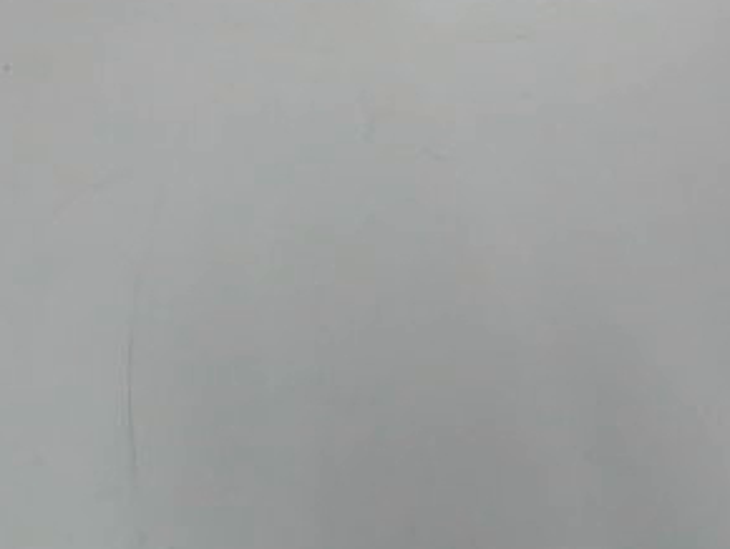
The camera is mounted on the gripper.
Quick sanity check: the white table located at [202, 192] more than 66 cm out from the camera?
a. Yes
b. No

b

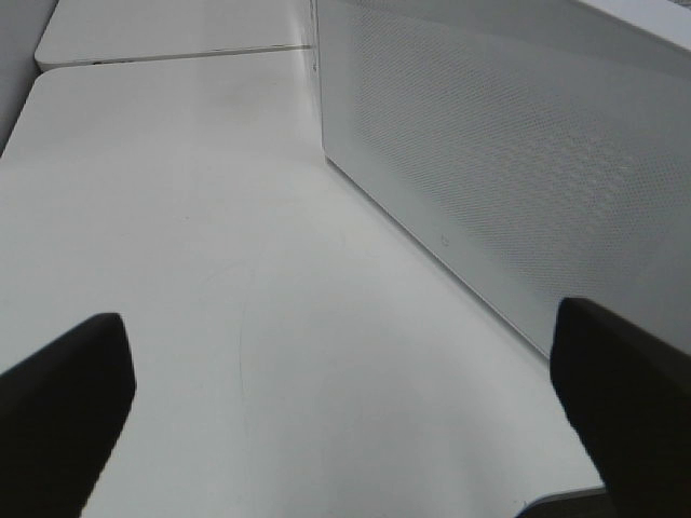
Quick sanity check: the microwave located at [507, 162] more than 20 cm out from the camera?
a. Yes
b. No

a

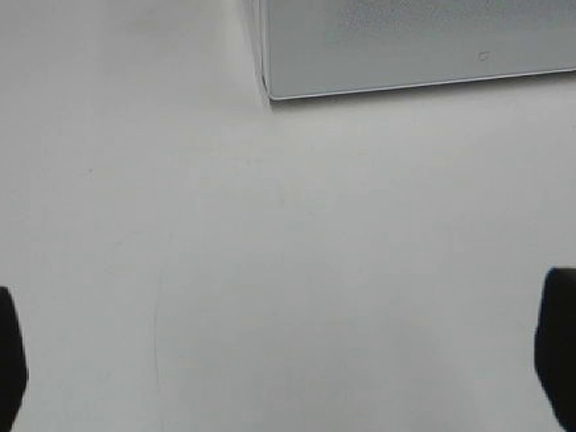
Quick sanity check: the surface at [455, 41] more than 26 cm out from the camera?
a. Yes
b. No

a

